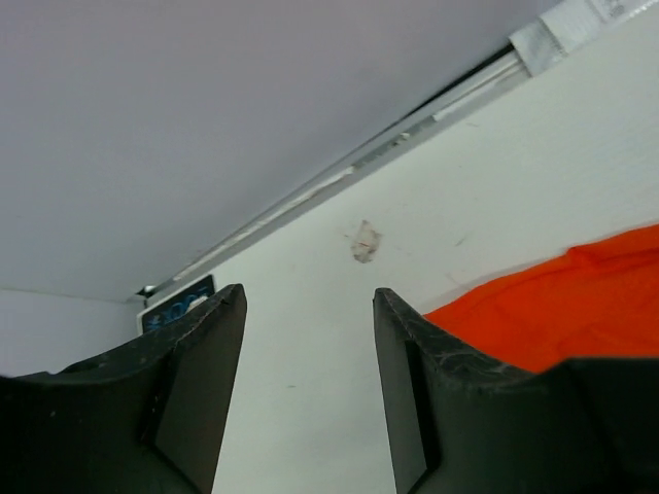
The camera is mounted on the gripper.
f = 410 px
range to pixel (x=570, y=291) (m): 0.22
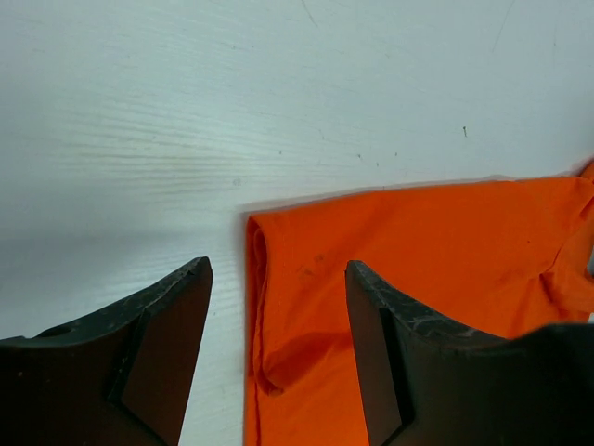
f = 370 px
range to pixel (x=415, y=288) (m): 0.30
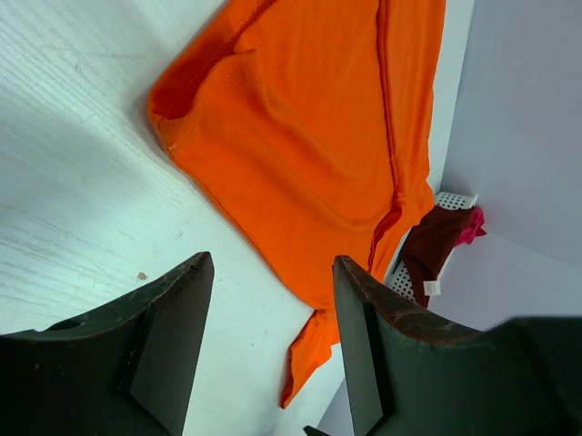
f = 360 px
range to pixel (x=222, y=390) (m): 0.34
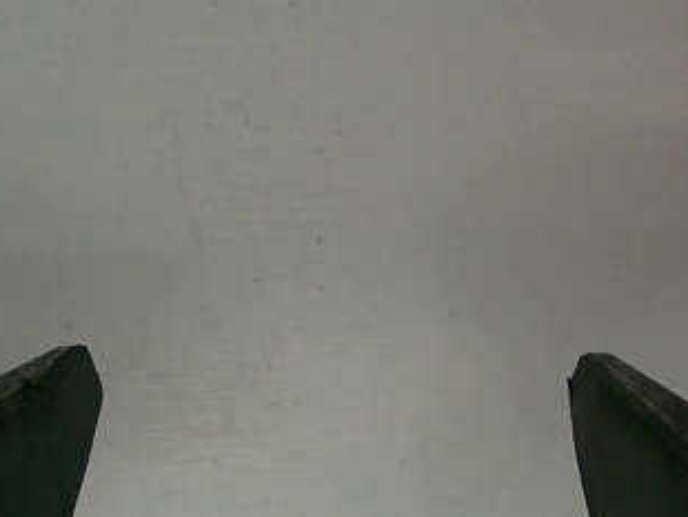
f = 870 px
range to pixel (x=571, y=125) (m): 0.45
